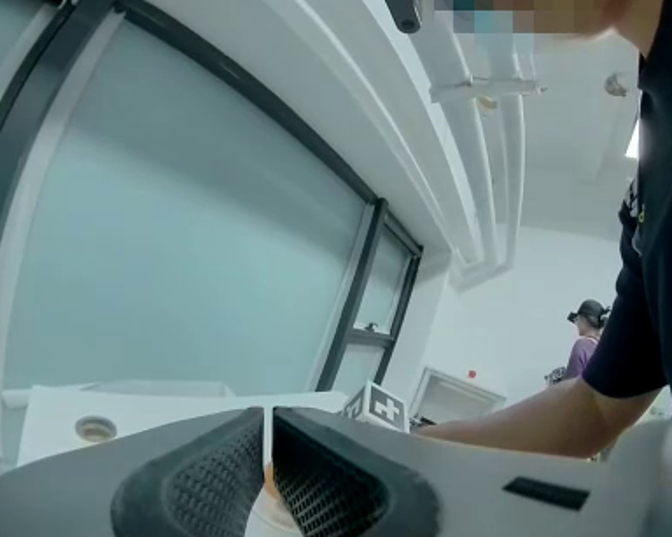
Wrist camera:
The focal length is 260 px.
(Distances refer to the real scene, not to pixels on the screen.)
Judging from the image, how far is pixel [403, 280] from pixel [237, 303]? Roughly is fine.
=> About 170 cm
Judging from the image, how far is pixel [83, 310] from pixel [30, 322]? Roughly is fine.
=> About 17 cm
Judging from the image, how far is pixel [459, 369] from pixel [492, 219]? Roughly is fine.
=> About 166 cm
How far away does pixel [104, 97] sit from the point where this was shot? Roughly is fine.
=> About 52 cm
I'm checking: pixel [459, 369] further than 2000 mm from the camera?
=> Yes
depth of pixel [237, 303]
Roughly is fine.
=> About 107 cm
